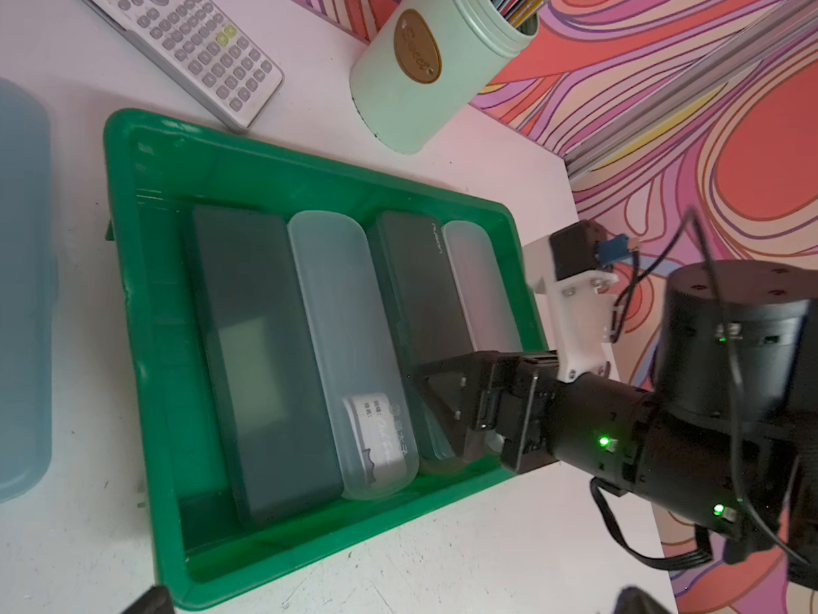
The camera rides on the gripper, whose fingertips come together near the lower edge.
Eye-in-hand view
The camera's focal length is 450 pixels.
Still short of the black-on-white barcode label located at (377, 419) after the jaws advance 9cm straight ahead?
Yes.

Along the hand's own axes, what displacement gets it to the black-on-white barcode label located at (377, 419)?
0.9cm to the left, 10.7cm down and 22.6cm forward.

